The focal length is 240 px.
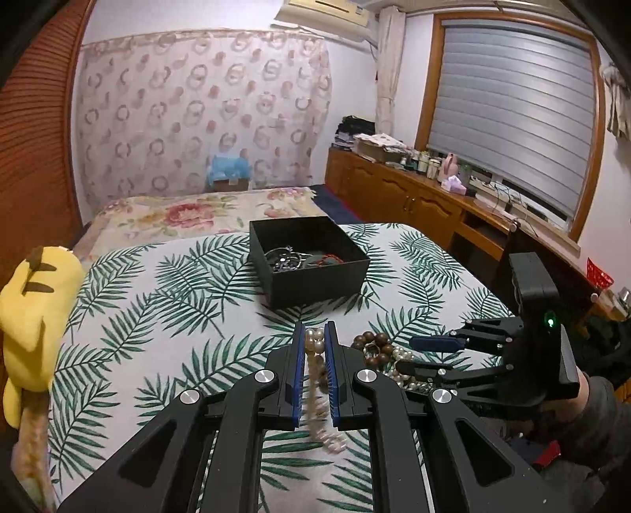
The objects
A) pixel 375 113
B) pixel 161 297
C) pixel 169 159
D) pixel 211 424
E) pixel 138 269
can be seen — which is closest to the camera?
pixel 211 424

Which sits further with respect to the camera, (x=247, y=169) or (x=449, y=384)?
(x=247, y=169)

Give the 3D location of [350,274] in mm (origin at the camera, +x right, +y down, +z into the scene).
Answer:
(44, 6, 298)

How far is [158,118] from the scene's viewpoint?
4.442 feet

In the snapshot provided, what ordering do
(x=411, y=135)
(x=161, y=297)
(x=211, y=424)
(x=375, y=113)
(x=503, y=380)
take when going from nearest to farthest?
1. (x=211, y=424)
2. (x=503, y=380)
3. (x=161, y=297)
4. (x=411, y=135)
5. (x=375, y=113)

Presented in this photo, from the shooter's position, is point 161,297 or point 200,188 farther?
point 200,188

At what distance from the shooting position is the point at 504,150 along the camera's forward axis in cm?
115.7

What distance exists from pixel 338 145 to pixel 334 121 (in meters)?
0.252

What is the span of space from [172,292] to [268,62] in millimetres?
2157

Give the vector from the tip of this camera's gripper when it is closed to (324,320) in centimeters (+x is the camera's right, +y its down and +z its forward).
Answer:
(1.1, 2.6, 15.1)

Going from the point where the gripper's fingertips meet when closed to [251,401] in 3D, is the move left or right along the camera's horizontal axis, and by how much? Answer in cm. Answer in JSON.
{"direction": "left", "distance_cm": 2.0}

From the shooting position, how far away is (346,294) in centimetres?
31.9

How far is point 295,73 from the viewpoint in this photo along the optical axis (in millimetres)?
1621

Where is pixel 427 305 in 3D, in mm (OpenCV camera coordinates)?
(165, 54, 328)

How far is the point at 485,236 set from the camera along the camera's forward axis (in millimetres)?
1079

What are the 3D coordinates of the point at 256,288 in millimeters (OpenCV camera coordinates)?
(-77, 26, 309)

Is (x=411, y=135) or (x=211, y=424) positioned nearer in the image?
(x=211, y=424)

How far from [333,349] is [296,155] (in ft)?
7.466

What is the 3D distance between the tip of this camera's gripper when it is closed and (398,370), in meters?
0.125

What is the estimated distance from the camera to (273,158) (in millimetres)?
2023

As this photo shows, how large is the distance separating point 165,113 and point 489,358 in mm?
2263

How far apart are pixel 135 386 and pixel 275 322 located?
0.172m

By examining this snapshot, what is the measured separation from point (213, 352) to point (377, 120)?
92.29 inches

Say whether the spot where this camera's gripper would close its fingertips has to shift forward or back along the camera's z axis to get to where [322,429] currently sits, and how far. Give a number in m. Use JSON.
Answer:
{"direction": "forward", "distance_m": 0.043}

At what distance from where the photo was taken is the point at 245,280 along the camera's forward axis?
318 millimetres

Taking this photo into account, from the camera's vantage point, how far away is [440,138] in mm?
1604

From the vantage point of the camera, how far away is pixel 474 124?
4.245 feet
